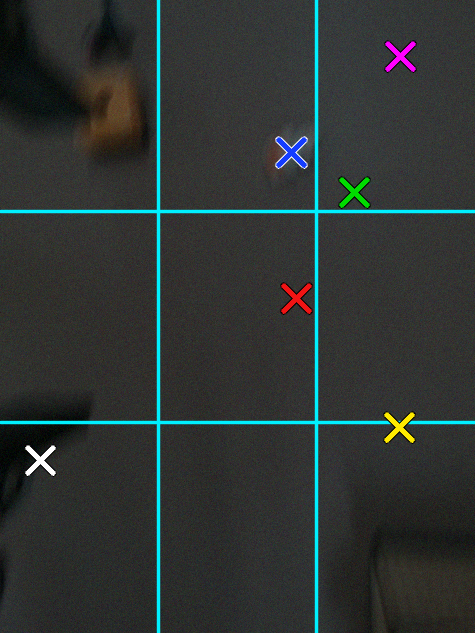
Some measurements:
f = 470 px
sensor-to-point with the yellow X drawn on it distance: 57.9 cm
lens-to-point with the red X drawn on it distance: 59.1 cm
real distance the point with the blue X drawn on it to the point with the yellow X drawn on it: 35.9 cm
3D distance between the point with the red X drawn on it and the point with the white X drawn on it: 42.6 cm
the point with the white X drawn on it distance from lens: 67.0 cm
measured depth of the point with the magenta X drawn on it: 55.0 cm
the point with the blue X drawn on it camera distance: 55.3 cm
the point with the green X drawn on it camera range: 57.0 cm
